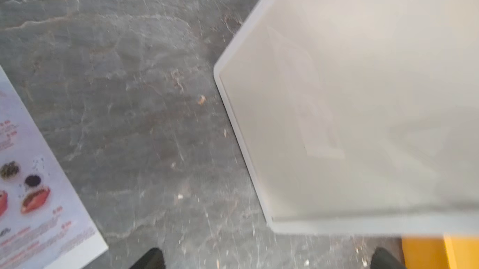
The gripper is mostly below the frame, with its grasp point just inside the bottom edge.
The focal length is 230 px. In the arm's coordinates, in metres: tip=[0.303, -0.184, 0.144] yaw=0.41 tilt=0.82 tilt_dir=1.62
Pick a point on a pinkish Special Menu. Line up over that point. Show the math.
Pinkish Special Menu: at (14, 234)
Going straight down, the gripper lands at: (213, 228)
Gap right in the picture ~ -0.143 m
Gap up in the picture ~ 0.001 m
Picture right, in the arm's axes = (cos(yaw), sin(yaw)) = (cos(0.41), sin(0.41)) = (0.917, 0.399)
Picture up, in the arm's axes = (-sin(yaw), cos(yaw)) = (-0.399, 0.917)
Move = gap right * picture right + gap up * picture up = -0.143 * (0.917, 0.399) + 0.001 * (-0.399, 0.917) = (-0.132, -0.056) m
New position = tip + move = (0.303, -0.184) + (-0.132, -0.056) = (0.171, -0.240) m
Length of the move = sqrt((-0.132)**2 + (-0.056)**2) = 0.143 m
Lined up already (within 0.02 m)? 0.143 >= 0.02, so no
